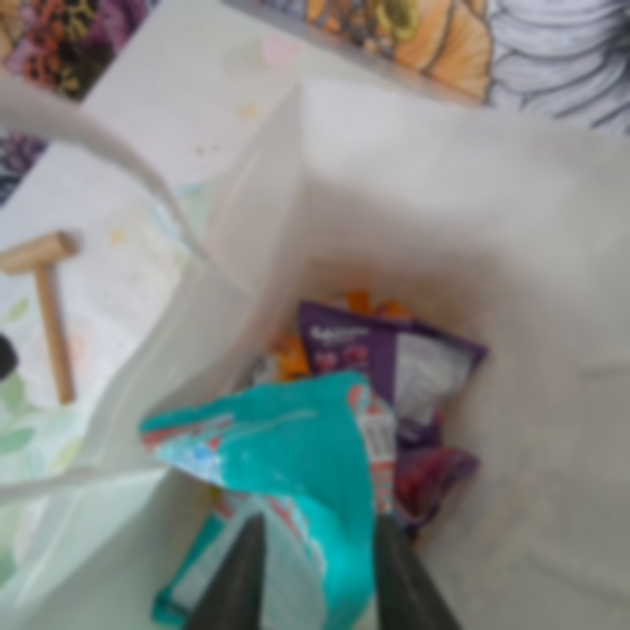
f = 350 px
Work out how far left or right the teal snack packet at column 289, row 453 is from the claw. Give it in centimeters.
Left 0.9 centimeters
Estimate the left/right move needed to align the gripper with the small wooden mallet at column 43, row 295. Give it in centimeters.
Left 29.9 centimeters
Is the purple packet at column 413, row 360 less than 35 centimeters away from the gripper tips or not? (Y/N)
Y
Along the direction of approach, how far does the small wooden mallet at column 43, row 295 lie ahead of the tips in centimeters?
Around 30.8 centimeters
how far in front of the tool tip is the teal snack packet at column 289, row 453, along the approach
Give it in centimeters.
Around 3.2 centimeters
